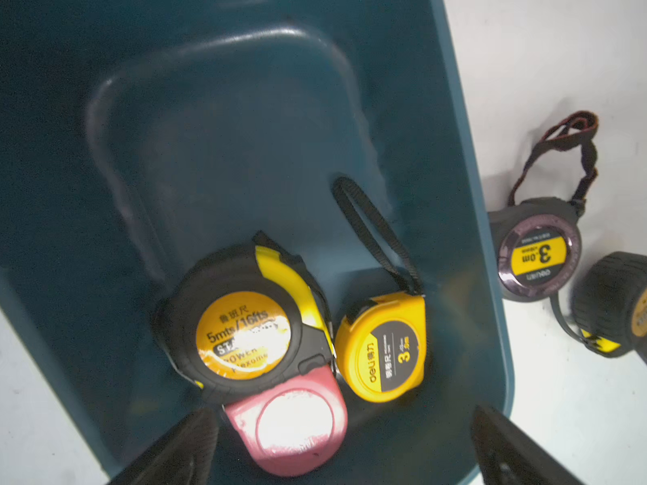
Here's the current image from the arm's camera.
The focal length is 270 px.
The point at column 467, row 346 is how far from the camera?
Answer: 6 in
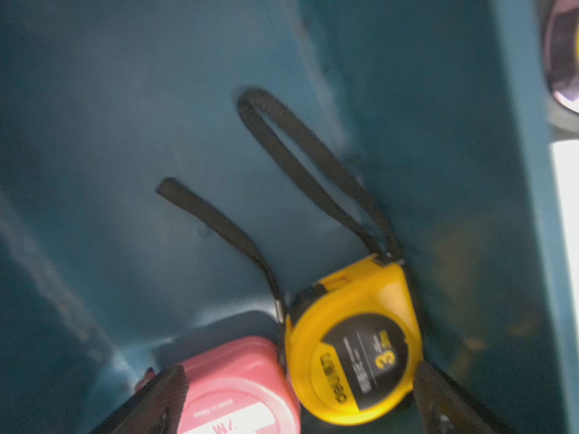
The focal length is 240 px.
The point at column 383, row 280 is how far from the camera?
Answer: 4 in
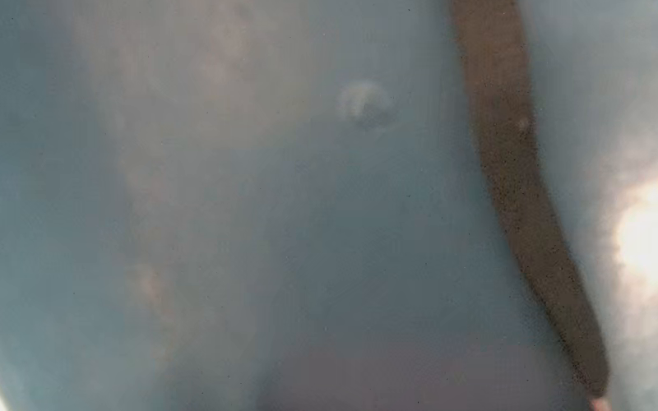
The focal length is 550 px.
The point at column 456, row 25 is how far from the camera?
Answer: 2 in
